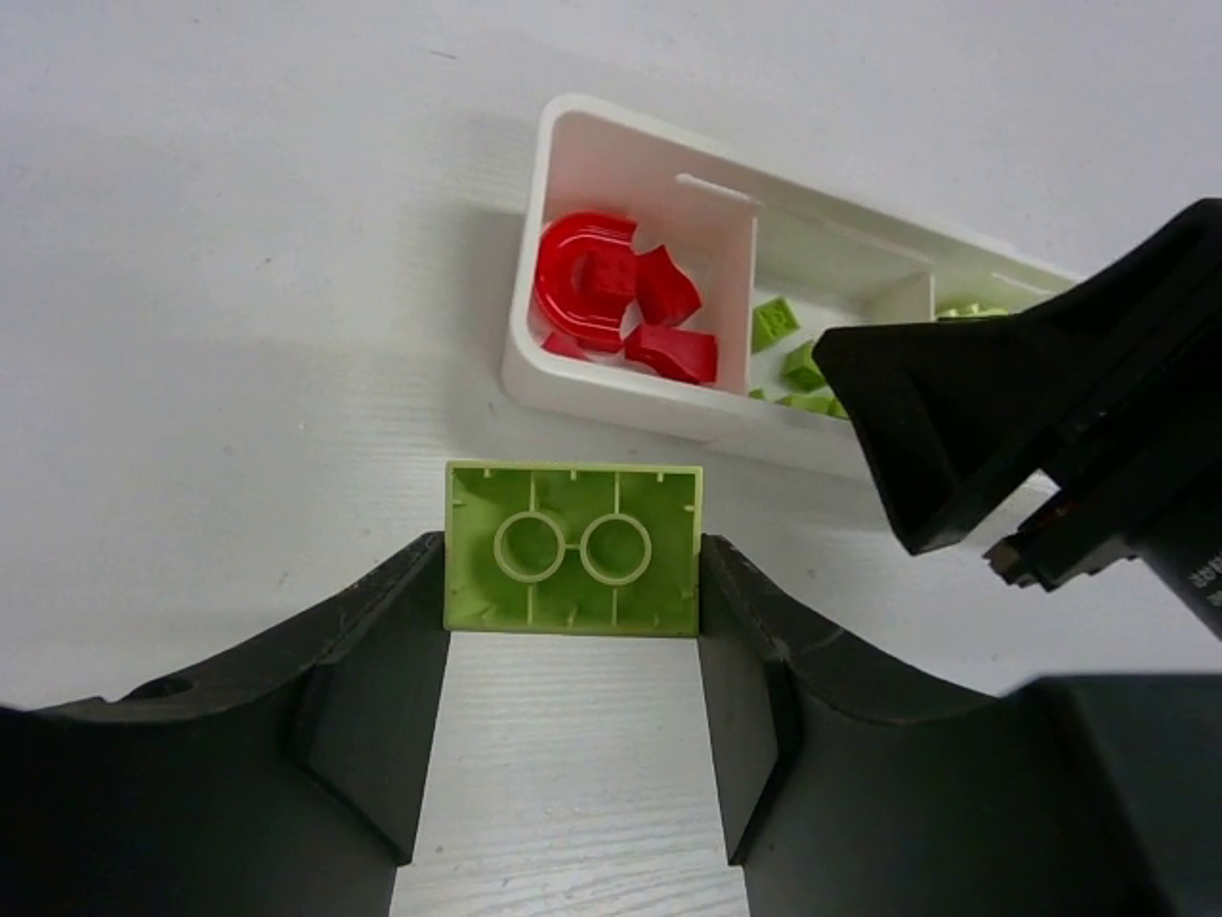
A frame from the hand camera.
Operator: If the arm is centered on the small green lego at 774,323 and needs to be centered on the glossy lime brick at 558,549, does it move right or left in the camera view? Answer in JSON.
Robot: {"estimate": "left"}
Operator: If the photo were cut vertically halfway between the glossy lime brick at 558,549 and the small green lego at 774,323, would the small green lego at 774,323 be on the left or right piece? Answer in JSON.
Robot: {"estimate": "right"}
